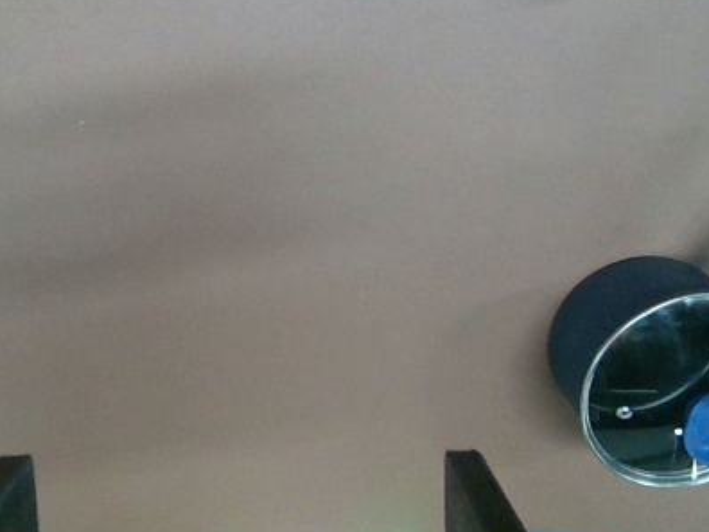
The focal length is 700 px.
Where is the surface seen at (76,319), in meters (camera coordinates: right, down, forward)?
(-0.238, 0.046, 0.580)

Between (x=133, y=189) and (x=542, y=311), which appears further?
(x=542, y=311)

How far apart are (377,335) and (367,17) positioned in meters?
0.268

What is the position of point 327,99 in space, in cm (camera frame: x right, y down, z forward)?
(-2.1, -12.9, 53.2)

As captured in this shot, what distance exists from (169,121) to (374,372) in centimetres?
28.2

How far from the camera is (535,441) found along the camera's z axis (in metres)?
0.676

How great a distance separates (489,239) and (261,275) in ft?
0.632

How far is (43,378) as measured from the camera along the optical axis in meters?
0.599

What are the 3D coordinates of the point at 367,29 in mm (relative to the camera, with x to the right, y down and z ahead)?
(9, -178, 515)

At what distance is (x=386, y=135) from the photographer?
548mm

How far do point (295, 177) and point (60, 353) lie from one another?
25.8cm

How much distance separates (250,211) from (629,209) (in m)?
0.313

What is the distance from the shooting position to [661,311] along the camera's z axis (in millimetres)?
535

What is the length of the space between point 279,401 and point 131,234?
0.200 meters

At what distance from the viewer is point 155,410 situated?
623mm

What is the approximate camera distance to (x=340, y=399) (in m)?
0.638

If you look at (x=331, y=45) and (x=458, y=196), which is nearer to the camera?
(x=331, y=45)

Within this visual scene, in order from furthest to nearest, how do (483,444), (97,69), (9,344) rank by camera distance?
(483,444), (9,344), (97,69)

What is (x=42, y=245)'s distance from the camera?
55.2 centimetres

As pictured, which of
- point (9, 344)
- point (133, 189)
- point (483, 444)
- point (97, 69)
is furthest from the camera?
point (483, 444)

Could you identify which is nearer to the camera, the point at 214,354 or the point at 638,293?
the point at 638,293

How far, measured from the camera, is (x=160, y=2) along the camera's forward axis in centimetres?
49.0

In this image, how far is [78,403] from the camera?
612mm
